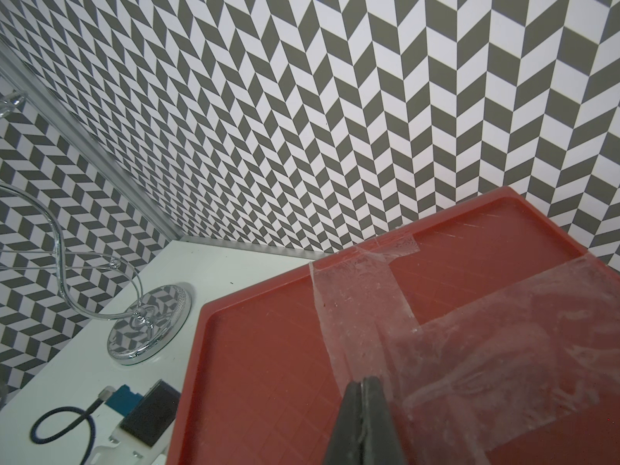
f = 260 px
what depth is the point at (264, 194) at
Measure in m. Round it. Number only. 0.48
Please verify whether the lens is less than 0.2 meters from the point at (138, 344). No
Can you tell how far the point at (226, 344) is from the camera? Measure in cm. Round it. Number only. 15
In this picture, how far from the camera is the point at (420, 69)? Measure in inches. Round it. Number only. 10
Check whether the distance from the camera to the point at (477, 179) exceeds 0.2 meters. Yes
